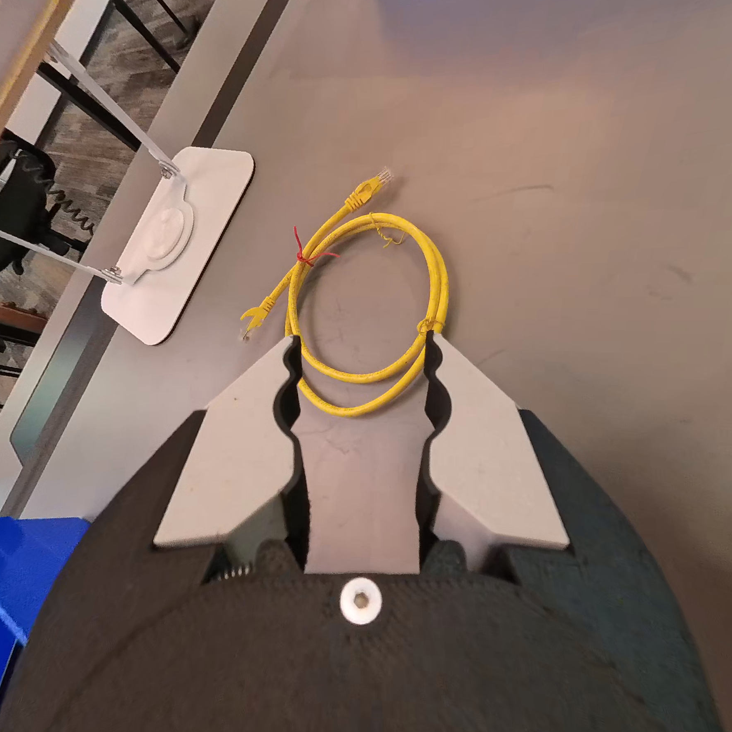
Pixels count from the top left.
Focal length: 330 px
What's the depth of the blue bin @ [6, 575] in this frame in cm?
About 20.0 cm
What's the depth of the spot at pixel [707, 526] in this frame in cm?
About 13.7 cm
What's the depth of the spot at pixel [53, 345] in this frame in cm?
About 44.9 cm
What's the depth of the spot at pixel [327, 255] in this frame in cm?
About 26.9 cm
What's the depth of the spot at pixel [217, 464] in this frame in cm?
About 7.5 cm
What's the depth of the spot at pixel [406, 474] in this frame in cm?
About 19.7 cm
